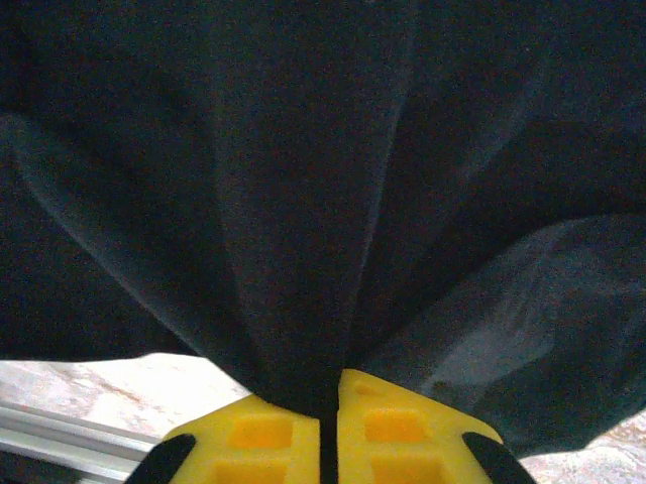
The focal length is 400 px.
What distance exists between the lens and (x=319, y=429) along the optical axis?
67mm

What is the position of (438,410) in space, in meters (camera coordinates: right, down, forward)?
(0.021, 0.030, 0.071)

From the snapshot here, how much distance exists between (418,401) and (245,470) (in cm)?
3.3

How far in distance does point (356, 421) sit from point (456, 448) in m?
0.017

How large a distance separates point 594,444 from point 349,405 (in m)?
0.223

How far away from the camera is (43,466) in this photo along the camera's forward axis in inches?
11.33

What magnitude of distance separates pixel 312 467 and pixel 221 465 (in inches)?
0.54

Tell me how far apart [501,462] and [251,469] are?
0.119 feet

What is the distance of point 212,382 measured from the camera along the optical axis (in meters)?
0.242

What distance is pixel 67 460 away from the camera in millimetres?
284

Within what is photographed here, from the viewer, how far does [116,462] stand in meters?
0.276

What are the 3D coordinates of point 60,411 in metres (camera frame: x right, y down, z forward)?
(-0.182, 0.117, 0.269)

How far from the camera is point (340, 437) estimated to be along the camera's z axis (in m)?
0.063

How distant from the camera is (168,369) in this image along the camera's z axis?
0.800ft

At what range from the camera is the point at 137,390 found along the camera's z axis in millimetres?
253

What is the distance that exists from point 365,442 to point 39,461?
339mm

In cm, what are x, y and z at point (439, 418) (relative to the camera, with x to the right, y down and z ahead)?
(2.0, 3.1, 6.8)

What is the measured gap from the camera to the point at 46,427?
10.85 inches
